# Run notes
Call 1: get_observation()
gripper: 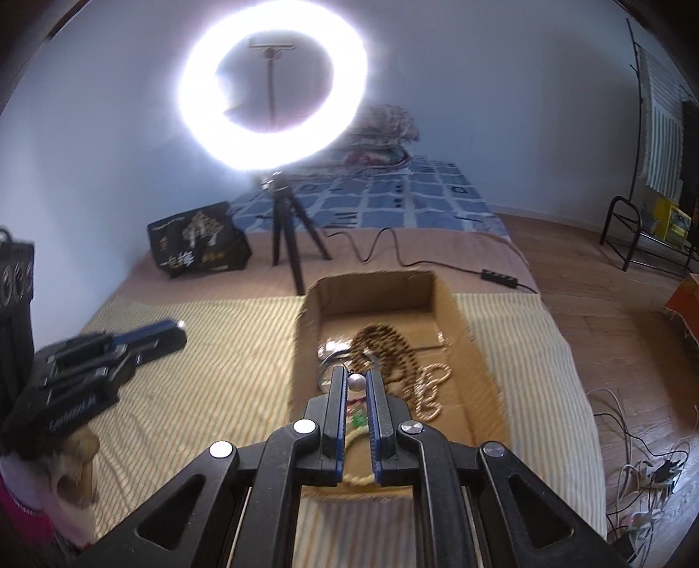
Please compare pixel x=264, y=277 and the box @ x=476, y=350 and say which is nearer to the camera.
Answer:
The box @ x=476, y=350
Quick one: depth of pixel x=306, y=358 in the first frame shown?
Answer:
27.9 cm
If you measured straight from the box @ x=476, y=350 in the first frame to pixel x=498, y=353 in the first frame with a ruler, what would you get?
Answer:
9.0 cm
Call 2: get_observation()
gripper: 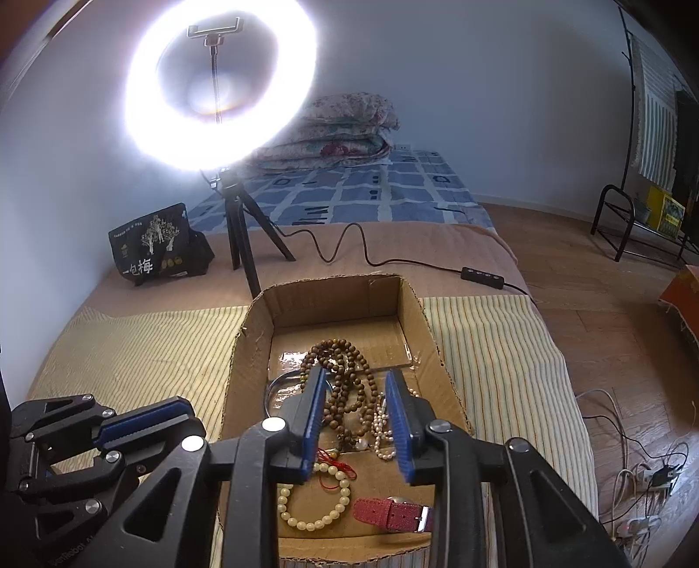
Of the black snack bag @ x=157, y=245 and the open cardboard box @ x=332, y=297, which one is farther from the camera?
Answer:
The black snack bag
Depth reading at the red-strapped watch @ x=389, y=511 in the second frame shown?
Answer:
12.6 cm
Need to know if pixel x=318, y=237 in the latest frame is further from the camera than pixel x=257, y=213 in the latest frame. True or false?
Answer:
True
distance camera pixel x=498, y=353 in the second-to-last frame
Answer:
30.3 cm
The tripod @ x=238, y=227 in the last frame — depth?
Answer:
35.2 cm
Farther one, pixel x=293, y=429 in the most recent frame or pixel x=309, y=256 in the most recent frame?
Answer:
Pixel x=309, y=256 in the most recent frame
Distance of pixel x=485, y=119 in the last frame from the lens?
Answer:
112.4 cm
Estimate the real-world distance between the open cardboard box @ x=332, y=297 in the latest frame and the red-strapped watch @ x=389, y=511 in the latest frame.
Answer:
23.0 cm
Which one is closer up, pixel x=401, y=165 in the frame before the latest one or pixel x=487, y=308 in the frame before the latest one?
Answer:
Pixel x=487, y=308 in the frame before the latest one
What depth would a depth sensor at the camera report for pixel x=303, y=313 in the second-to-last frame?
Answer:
30.3 cm
